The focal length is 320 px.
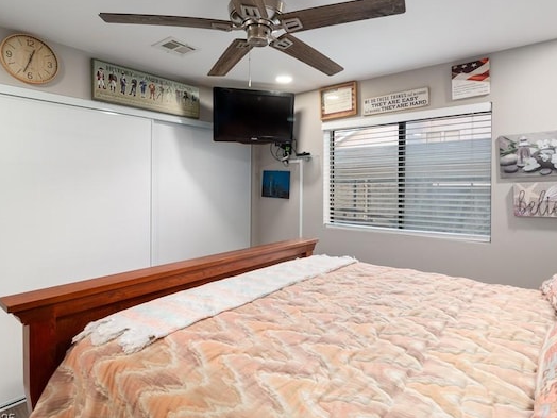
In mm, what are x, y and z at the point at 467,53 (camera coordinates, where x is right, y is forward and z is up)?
(1470, 2421, 1206)

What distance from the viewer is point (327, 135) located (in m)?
3.42

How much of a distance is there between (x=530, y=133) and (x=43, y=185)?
3.56 m

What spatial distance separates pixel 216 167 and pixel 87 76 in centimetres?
142

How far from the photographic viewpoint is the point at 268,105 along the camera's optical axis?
10.3 feet

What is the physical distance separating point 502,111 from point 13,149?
11.6 ft

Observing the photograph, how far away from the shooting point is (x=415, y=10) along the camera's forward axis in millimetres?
1870

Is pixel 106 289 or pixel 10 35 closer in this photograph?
pixel 106 289

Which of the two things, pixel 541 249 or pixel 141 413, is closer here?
pixel 141 413

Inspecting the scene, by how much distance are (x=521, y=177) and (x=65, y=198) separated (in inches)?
134

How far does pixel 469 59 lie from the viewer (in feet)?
8.16

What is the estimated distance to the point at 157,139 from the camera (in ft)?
10.2

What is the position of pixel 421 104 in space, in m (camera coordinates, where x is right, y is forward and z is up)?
(1.25, 2.75, 0.91)

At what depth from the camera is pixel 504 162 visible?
2.35 m

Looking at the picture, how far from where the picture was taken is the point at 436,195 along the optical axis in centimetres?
279

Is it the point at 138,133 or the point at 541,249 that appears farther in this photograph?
the point at 138,133

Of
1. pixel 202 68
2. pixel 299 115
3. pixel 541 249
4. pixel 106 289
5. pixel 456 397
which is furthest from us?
pixel 299 115

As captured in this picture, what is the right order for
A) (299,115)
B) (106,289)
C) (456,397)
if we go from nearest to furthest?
(456,397) < (106,289) < (299,115)

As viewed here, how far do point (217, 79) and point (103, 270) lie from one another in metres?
2.04

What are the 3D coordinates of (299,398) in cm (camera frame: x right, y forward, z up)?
(6, 85, -49)

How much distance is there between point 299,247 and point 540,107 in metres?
2.02

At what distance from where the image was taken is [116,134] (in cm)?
281

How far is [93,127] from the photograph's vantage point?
2675 millimetres
